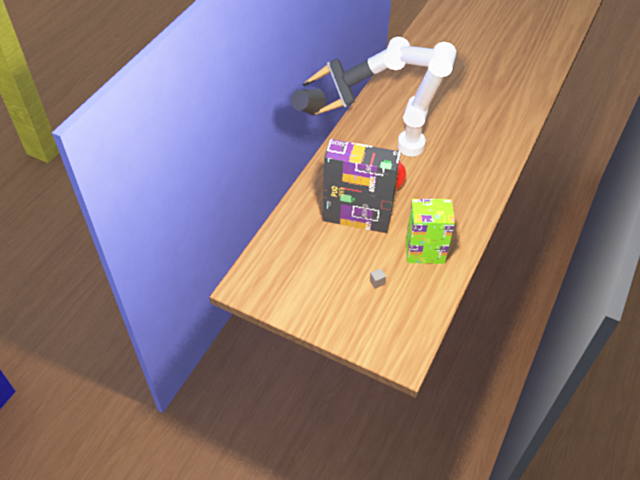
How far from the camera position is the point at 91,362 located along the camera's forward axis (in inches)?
97.06

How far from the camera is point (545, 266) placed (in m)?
2.741

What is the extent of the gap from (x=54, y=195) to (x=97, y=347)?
0.773m

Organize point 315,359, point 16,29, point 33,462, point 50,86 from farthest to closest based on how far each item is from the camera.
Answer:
point 16,29
point 50,86
point 315,359
point 33,462

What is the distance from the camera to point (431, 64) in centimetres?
164.7

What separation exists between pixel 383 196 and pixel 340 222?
0.501 ft

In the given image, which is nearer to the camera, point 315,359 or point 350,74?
point 350,74

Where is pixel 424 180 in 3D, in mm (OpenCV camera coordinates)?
(266, -151, 1829)

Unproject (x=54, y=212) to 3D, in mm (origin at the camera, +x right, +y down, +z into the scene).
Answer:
(-1065, -110, 2882)

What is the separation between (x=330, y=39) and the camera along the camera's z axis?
2464 mm

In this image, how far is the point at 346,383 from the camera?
95.52 inches

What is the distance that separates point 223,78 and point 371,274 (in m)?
0.683

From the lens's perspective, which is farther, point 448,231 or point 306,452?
point 306,452

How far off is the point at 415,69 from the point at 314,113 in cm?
41.6

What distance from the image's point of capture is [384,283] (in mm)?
1620

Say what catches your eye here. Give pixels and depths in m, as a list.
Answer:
- cup [308, 100]: 1.831 m
- block [377, 278]: 1.596 m

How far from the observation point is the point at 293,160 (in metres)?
2.575

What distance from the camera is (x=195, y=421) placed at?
91.96 inches
